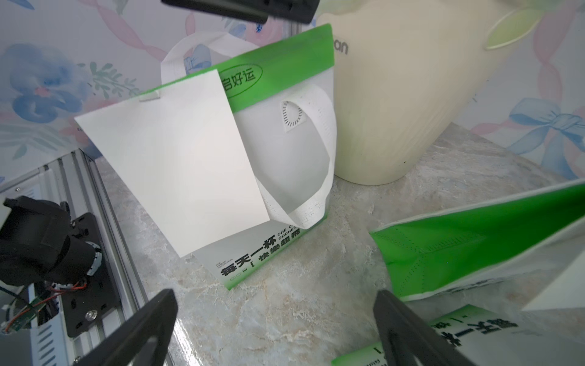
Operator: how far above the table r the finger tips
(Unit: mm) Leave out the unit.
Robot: 242
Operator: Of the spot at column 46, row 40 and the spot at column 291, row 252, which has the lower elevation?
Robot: spot at column 291, row 252
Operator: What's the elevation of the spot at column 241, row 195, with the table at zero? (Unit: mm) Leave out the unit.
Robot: 194
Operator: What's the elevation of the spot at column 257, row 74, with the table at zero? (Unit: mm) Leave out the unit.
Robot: 266
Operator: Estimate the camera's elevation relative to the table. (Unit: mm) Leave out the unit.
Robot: 349
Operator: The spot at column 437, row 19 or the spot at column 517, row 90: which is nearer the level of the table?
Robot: spot at column 517, row 90
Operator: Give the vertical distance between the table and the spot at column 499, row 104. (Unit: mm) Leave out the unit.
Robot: 71
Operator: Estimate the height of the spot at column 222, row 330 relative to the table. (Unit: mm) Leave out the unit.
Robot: 0
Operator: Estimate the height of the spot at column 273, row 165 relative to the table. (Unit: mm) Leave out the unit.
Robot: 190
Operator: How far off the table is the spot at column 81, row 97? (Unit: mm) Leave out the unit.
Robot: 97
